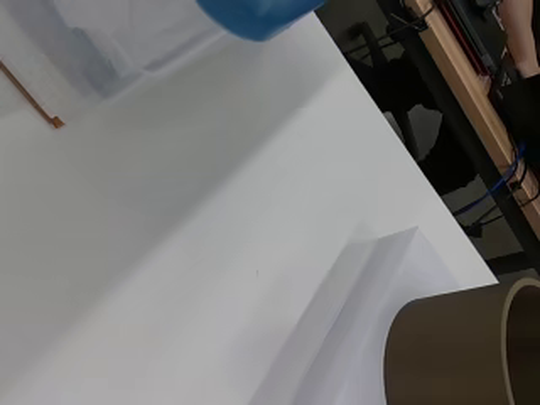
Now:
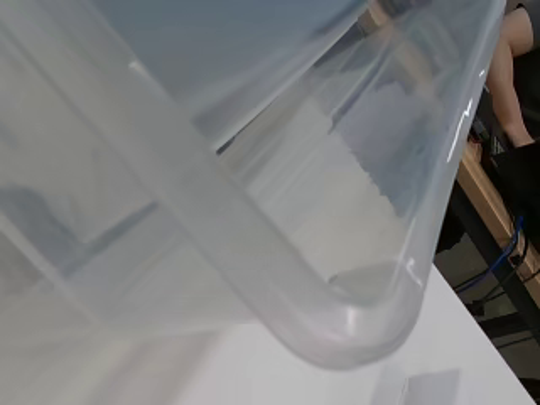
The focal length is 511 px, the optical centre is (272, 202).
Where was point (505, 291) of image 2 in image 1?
[503, 213]
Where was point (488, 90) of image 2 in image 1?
[502, 27]
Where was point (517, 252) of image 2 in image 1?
[515, 178]
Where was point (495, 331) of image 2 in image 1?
[504, 268]
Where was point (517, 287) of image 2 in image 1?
[514, 210]
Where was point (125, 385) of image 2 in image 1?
[157, 190]
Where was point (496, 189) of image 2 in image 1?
[501, 120]
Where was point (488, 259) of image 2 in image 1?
[487, 182]
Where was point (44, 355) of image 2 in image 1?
[104, 159]
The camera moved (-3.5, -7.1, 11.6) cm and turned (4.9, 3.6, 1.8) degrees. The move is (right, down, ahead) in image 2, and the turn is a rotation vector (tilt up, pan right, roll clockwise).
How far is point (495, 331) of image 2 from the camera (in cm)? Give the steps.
Same point in image 1: (504, 268)
Lens distortion: small
With the camera's turn undone = (504, 268) rotated by (-4.9, -3.6, -1.8) degrees = (472, 304)
Disparity in y = 304 - 331 = -27 px
Pixels from centre = 304 - 202 = 102 px
Depth = (focal length · move down - pixels from centre · move ahead) / disparity = (511 · (-7.1) - 102 · 11.6) / (-27) = (-3628.1 - 1183.2) / (-27) = -4811.3 / (-27) = 178.2 cm
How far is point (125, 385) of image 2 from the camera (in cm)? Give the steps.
Same point in image 1: (157, 190)
Lens distortion: small
With the camera's turn undone = (157, 190) rotated by (-4.9, -3.6, -1.8) degrees = (123, 238)
Disparity in y = 238 - 385 = -147 px
Pixels from centre = 238 - 202 = 36 px
Depth = (focal length · move down - pixels from centre · move ahead) / disparity = (511 · (-7.1) - 36 · 11.6) / (-147) = (-3628.1 - 417.6) / (-147) = -4045.7 / (-147) = 27.5 cm
